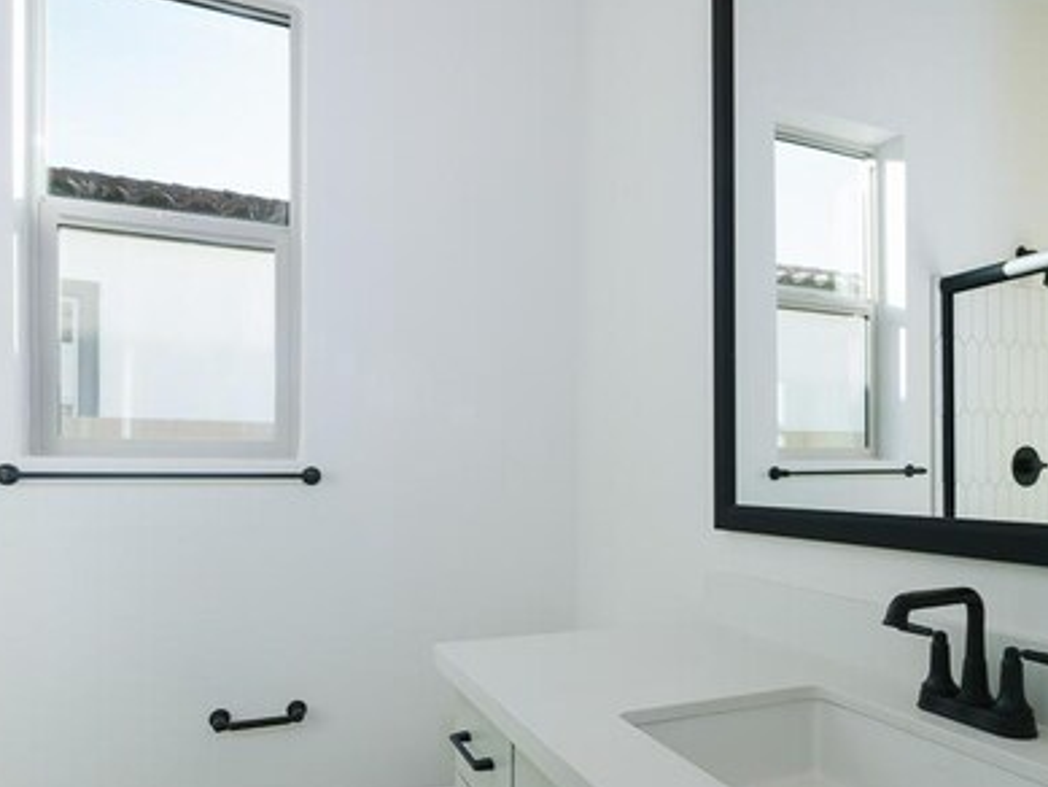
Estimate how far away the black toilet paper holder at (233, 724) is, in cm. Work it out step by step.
Edges: (207, 722), (308, 711)
Physical size ≈ 22.7 cm
Size in pixels = √((308 − 207)² + (722 − 711)²) = 102 px
Focal length ≈ 780 px
Depth = focal length × physical size ÷ size in pixels = 780 × 22.7 ÷ 102 = 173.6 cm
